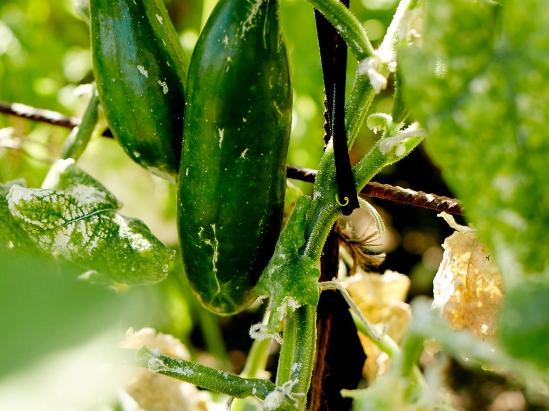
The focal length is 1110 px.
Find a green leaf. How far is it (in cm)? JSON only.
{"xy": [91, 232], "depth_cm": 51.0}
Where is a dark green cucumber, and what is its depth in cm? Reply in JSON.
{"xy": [235, 150], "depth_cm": 46.7}
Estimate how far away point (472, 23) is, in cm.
36.6
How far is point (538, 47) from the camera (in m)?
0.357
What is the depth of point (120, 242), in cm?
51.1
